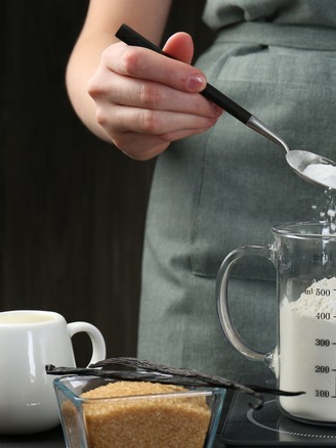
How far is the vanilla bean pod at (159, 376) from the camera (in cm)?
115.8
